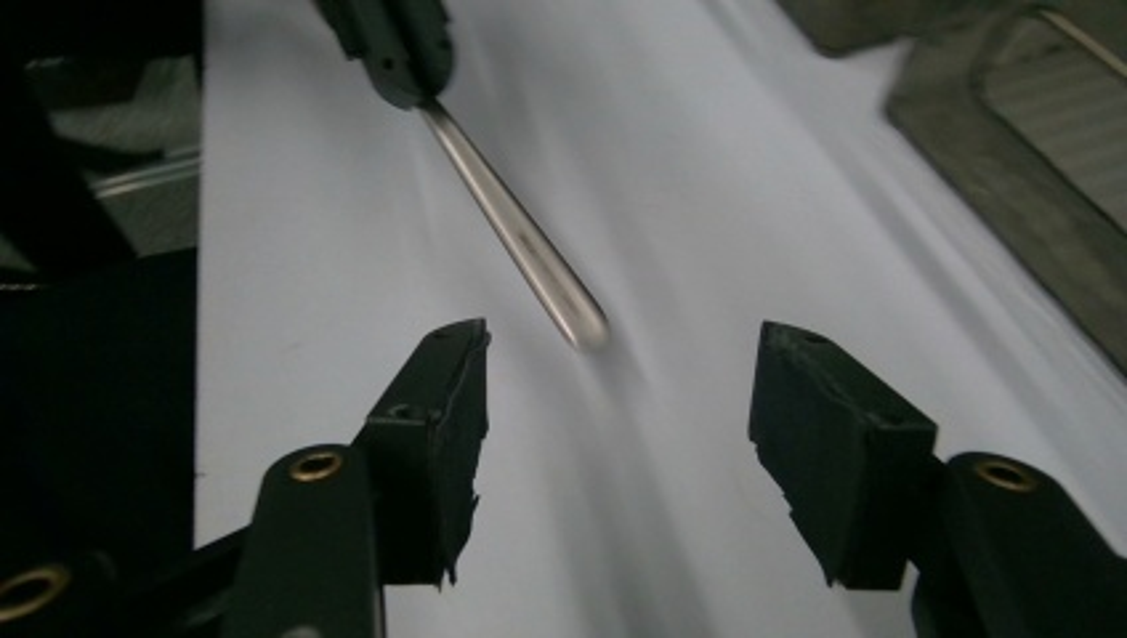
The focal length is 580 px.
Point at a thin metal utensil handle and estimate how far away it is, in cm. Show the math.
Pixel: (572, 309)
Edge pixels: (435, 102), (598, 347)
Apparent size = sqrt((598 - 435)**2 + (347 - 102)**2) = 294 px
True size ~ 9.4 cm
Depth = focal length * true size / apparent size = 580 * 9.4 / 294 = 18.5 cm
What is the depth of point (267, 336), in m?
0.196
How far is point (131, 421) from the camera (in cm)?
24.5
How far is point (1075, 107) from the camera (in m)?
0.218
